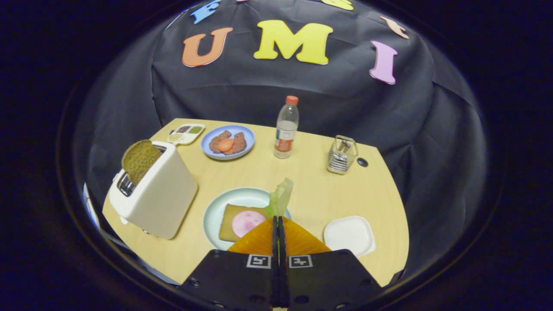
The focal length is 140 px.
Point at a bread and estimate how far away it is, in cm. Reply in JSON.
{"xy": [229, 218], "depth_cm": 25.8}
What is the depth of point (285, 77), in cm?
56.1
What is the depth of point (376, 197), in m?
0.37
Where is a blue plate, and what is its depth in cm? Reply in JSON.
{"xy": [225, 157], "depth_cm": 41.6}
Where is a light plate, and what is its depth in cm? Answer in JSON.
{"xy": [216, 207], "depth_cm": 28.9}
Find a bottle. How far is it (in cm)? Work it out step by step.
Location: (286, 129)
Opposite edges: (276, 125), (297, 128)
Size in the image = sqrt((297 - 276)**2 + (128 - 125)**2) = 21 px
Physical size ~ 6.2 cm
Depth = focal length * physical size / size in the image = 140 * 6.2 / 21 = 41.3 cm
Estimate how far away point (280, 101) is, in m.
0.65
